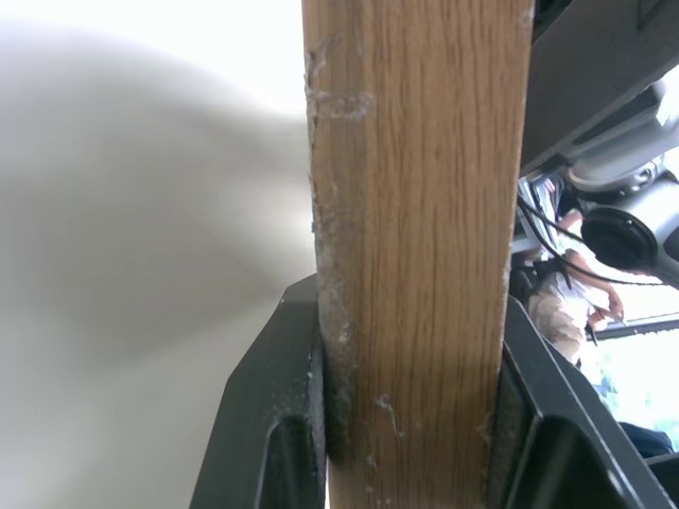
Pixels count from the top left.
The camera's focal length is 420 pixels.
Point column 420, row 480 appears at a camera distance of 2.6 inches.
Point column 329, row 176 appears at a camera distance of 2.3 inches.
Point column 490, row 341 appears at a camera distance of 2.4 inches.
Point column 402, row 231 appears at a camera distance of 2.3 inches.
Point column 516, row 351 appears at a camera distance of 2.4 inches.
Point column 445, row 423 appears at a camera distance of 2.5 inches.
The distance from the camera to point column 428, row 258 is 2.3 inches.
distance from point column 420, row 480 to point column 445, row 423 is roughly 0.5 inches
